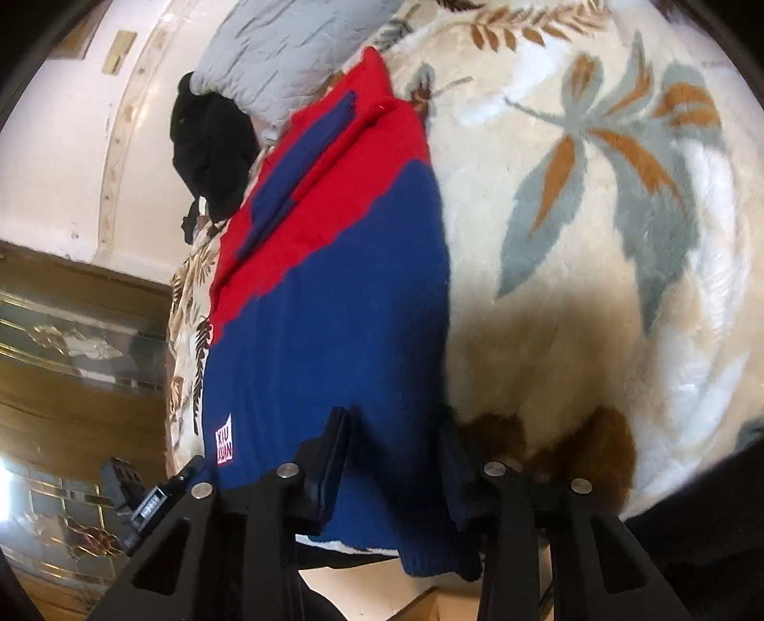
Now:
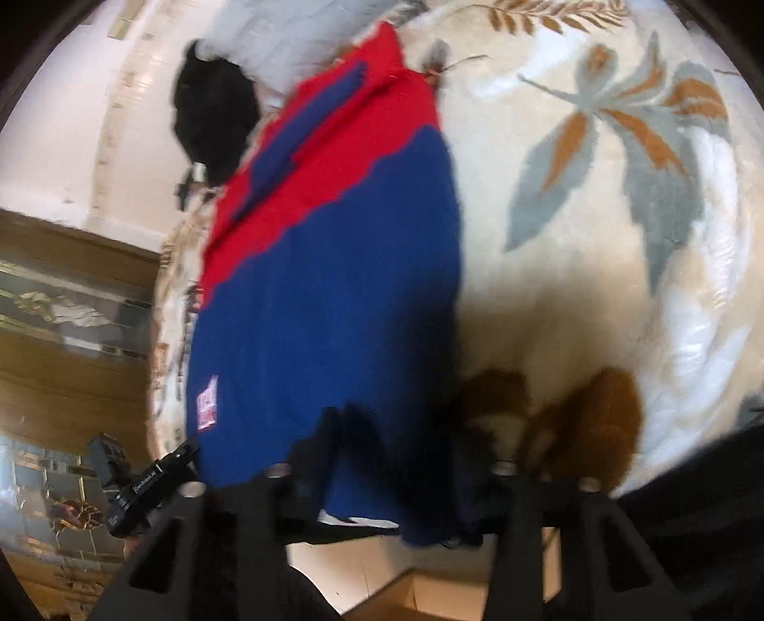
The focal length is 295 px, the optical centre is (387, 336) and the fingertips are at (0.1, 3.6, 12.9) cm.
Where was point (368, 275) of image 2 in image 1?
[368, 323]
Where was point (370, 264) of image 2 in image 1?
[369, 312]
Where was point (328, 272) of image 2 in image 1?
[330, 318]
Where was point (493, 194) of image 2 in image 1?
[484, 235]
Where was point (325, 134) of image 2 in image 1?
[321, 170]
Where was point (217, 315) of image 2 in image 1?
[229, 353]
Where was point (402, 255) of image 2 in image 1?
[398, 303]
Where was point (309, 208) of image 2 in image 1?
[308, 248]
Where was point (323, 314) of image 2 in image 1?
[328, 360]
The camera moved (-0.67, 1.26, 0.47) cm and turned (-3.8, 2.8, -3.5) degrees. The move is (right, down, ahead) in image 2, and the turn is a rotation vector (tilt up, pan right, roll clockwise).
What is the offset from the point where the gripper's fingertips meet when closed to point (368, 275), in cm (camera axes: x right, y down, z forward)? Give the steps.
Match in image 1: (368, 323)
Lens distortion: small
Corrected for the turn = (368, 323) rotated by (3.8, -2.8, 3.5) degrees = (355, 302)
Shift in y = 302 - 275 = 27 px
Pixels from centre = 302 - 336 = -34 px
Depth = (focal length * move down - pixels from centre * move ahead) / shift = (295 * 1.26 - (-34) * 0.47) / 27 = (371.7 - (-15.98)) / 27 = 387.68 / 27 = 14.4 cm
Right of the camera = (x - centre x) * depth / focal length = (368 - 387) * 14.4 / 295 = -0.9 cm
Down from the camera = (y - centre y) * depth / focal length = (275 - 336) * 14.4 / 295 = -3.0 cm
From the fingertips = (right, down, depth) - fingertips = (-0.9, -3.0, 14.4) - (0.1, 3.6, 12.9) = (-1.0, -6.6, 1.5) cm
Between the fingers? no
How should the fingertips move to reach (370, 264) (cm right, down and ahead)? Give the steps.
Match in image 1: (369, 312)
Lens distortion: small
Corrected for the turn = (369, 312) rotated by (3.8, -2.8, 3.5) degrees = (356, 291)
Shift in y = 291 - 264 = 27 px
Pixels from centre = 291 - 336 = -45 px
Depth = (focal length * move down - pixels from centre * move ahead) / shift = (295 * 1.26 - (-45) * 0.47) / 27 = (371.7 - (-21.15)) / 27 = 392.85 / 27 = 14.6 cm
Right of the camera = (x - centre x) * depth / focal length = (370 - 387) * 14.6 / 295 = -0.8 cm
Down from the camera = (y - centre y) * depth / focal length = (264 - 336) * 14.6 / 295 = -3.6 cm
From the fingertips = (right, down, depth) - fingertips = (-0.8, -3.6, 14.6) - (0.1, 3.6, 12.9) = (-0.9, -7.2, 1.7) cm
Between the fingers? no
